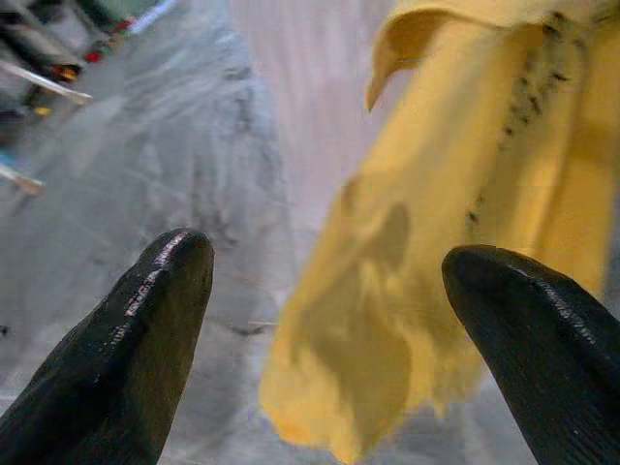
Q: How far are point x=240, y=225 and point x=463, y=262 from each other, in meters? Just the number.
A: 1.045
Q: Please tell me the depth of point x=240, y=225 as seen from the camera. Use meters. Just the number.
A: 1.111
Q: how far apart point x=269, y=232 and point x=277, y=275
Use meters. Just the number.
A: 0.135
Q: I need to know: is point x=544, y=362 nearer the camera than point x=463, y=262 is?
A: Yep
Q: In this photo, does point x=277, y=275 lie less than 2m from the point the shot was taken from?
A: Yep
